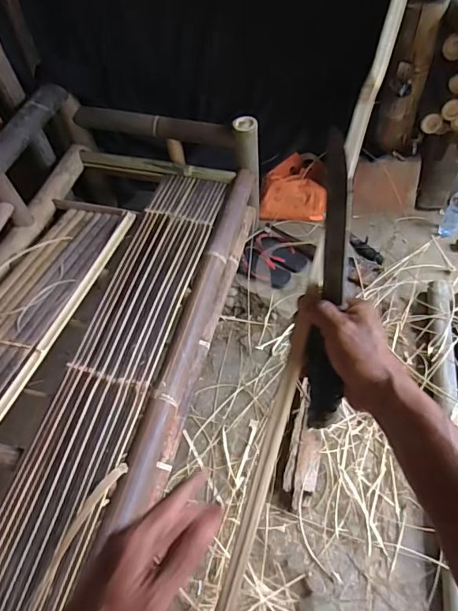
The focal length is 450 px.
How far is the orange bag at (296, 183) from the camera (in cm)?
180.1
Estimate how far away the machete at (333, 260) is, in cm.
43.3
